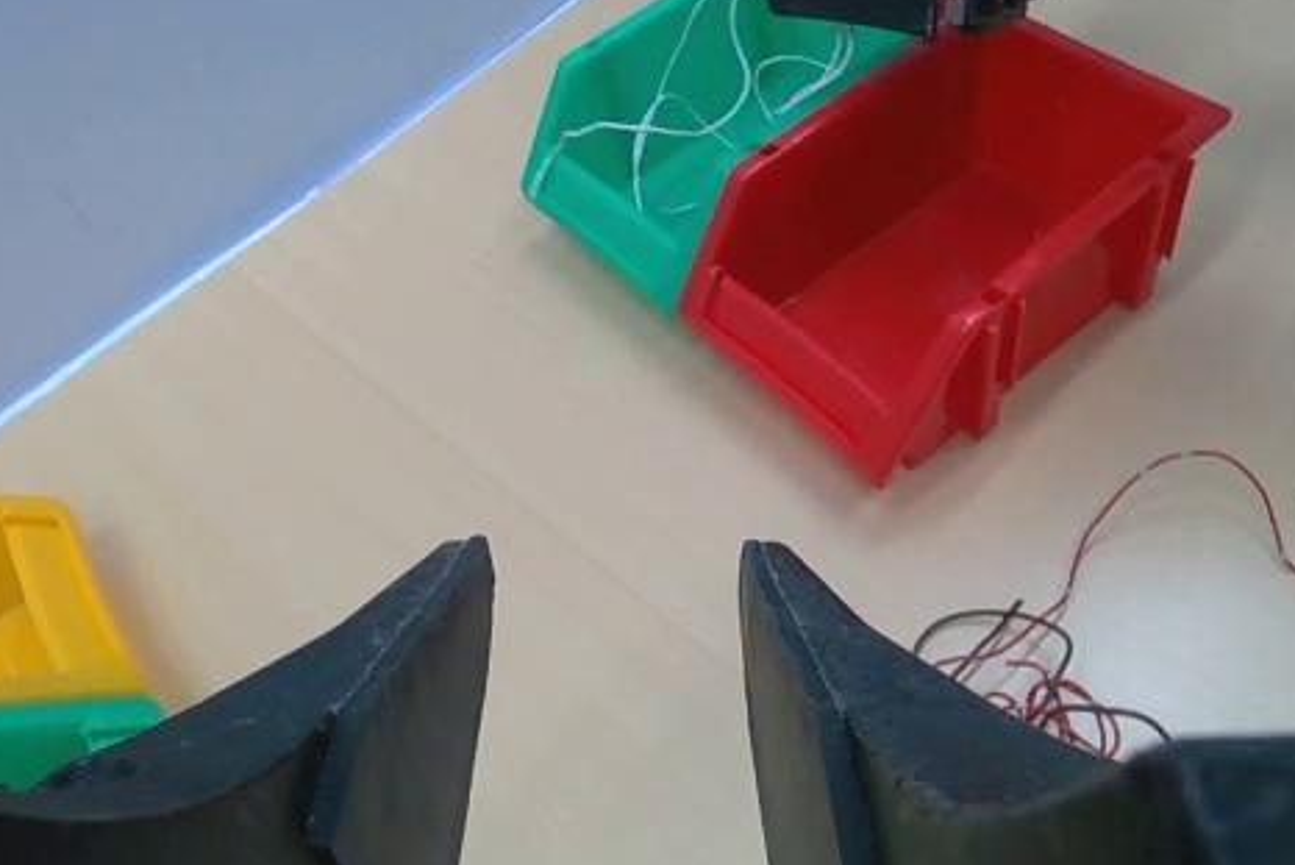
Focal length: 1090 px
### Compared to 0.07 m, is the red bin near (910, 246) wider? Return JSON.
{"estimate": true}

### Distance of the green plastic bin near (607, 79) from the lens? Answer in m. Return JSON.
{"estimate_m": 0.499}

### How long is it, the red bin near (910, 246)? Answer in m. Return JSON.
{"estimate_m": 0.182}

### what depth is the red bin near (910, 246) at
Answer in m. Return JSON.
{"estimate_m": 0.479}

